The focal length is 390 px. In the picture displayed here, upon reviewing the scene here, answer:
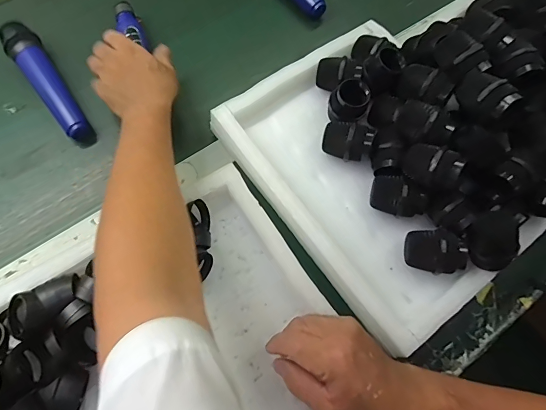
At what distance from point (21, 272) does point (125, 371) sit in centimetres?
27.5

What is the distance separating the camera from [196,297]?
0.988ft

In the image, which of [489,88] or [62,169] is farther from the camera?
[62,169]

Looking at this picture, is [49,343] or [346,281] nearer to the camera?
[49,343]

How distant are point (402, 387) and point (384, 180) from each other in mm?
218

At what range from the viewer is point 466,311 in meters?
0.465

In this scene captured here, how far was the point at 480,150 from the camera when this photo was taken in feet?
1.393

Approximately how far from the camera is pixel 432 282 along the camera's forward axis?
447 millimetres

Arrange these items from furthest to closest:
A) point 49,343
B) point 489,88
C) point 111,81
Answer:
point 111,81, point 489,88, point 49,343

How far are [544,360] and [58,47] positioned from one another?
3.929 ft

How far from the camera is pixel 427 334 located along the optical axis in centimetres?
42.6

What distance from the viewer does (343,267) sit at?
1.412ft

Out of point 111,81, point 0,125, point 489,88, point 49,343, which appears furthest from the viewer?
point 0,125

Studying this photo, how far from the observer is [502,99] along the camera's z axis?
407 mm

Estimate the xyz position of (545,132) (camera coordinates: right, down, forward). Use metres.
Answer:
(0.297, -0.081, 0.437)

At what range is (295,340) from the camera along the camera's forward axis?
1.173ft

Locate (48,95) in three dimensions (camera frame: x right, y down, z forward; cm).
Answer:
(-29.6, -14.5, 48.8)

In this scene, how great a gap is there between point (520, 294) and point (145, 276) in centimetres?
43.0

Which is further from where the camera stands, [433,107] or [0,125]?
[0,125]

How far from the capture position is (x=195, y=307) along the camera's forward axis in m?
0.293

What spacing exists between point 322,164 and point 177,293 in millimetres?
274

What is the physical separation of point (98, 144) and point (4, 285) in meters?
0.204

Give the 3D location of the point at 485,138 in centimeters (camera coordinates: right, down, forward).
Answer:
(22.6, -7.2, 42.3)
